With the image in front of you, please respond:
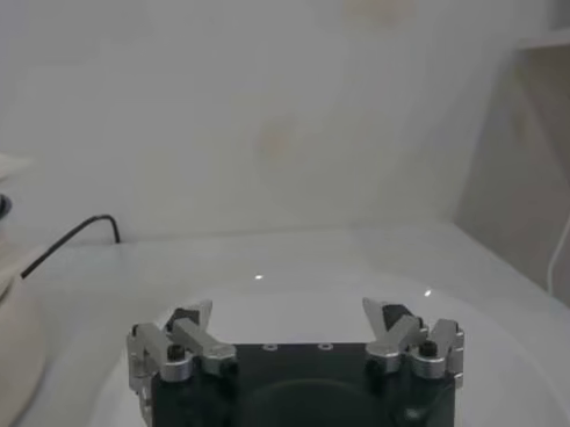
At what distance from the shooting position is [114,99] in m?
0.537

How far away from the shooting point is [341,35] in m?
0.524

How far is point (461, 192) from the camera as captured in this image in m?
0.609

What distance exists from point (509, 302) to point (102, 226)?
0.556 metres

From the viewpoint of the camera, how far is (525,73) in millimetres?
558

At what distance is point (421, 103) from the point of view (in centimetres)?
56.0

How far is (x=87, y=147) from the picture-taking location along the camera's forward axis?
54.8 centimetres

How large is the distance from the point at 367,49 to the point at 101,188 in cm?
43.4

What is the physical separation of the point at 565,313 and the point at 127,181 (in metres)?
0.565

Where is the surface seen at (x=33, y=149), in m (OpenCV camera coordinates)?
(-0.370, -0.095, 0.546)

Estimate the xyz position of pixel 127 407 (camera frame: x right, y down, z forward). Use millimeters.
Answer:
(-111, 137, 261)

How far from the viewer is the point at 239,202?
0.589m

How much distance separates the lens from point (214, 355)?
0.141 meters

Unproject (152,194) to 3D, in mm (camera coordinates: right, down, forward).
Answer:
(-202, -29, 575)

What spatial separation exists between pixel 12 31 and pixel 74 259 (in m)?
0.327

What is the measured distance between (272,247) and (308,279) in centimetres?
12.5

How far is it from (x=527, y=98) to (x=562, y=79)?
0.050 meters

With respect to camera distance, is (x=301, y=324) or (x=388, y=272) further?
(x=388, y=272)

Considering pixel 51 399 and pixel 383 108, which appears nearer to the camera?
pixel 51 399

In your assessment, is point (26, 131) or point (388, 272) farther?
point (26, 131)

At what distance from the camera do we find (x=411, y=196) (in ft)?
1.989

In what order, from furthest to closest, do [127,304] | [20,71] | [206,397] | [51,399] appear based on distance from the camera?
[20,71] → [127,304] → [51,399] → [206,397]

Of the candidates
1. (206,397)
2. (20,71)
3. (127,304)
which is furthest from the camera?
(20,71)
